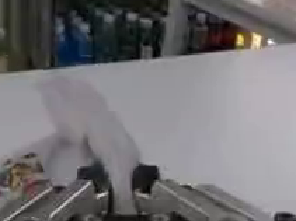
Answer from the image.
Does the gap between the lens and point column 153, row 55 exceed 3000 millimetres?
no

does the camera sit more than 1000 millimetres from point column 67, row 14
yes

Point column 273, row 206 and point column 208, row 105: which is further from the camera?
point column 208, row 105

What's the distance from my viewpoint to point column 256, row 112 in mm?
514 millimetres

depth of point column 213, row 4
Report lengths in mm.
1126 millimetres

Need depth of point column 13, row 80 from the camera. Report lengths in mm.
497 millimetres

